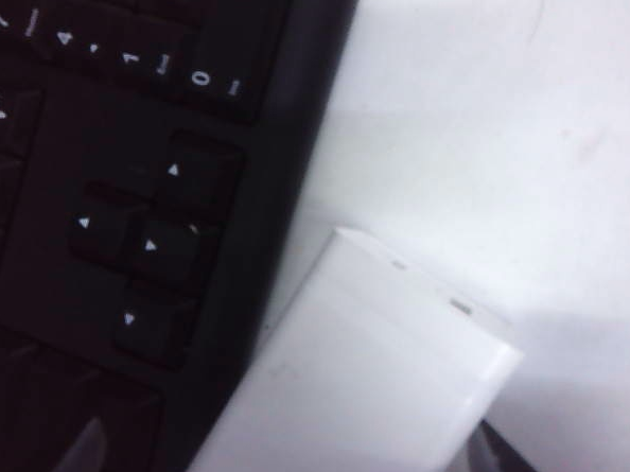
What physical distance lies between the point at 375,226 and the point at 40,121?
89 mm

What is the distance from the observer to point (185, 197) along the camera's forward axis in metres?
0.12

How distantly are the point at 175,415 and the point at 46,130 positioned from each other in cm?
7.8

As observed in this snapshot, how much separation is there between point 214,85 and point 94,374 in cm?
7.7

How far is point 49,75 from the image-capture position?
0.13m

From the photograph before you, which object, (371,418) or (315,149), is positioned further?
(315,149)

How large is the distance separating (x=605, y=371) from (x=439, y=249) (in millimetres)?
46

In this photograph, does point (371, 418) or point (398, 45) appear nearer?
point (371, 418)

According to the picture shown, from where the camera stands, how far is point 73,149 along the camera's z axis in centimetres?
12.3

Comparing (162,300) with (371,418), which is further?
(162,300)

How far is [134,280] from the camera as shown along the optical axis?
0.12 meters

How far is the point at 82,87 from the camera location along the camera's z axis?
0.12 m

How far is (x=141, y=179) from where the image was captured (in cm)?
11.9

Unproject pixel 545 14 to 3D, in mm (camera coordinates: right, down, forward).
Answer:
(55, -53, 114)

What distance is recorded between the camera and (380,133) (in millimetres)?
125

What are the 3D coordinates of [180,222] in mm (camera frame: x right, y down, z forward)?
(-32, -3, 118)

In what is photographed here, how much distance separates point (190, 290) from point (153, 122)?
42mm

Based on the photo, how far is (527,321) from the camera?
113 millimetres

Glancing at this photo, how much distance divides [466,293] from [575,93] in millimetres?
53

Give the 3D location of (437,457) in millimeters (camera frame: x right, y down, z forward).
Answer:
(21, 39, 84)

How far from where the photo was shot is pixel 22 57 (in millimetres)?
127
